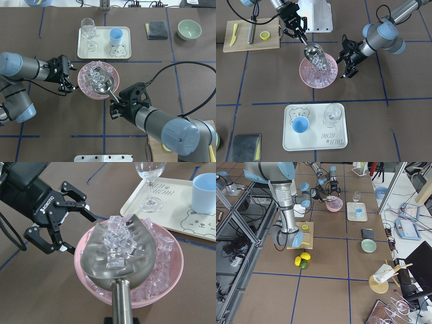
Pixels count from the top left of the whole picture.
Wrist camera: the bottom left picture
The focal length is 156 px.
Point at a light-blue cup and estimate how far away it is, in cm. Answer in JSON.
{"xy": [204, 192], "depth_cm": 38.1}
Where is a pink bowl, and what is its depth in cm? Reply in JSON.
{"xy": [175, 277], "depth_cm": 26.0}
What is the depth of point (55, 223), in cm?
29.3
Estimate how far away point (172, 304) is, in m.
0.315
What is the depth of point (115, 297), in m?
0.129
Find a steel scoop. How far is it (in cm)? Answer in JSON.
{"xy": [141, 259], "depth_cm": 15.8}
